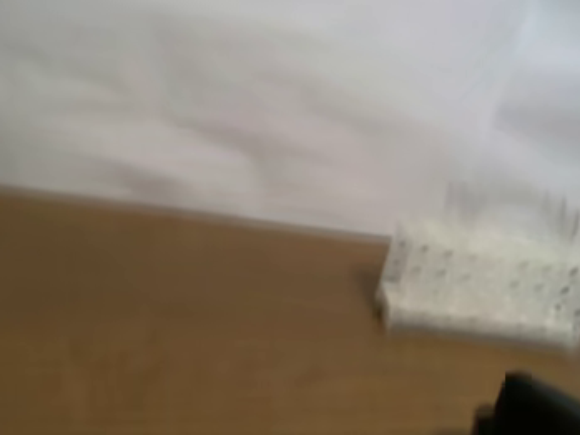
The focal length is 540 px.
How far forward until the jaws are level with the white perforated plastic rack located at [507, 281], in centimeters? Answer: Approx. 33.6 cm.
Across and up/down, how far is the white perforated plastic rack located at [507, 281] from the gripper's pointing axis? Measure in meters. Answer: Move 0.224 m to the right and 0.195 m down.
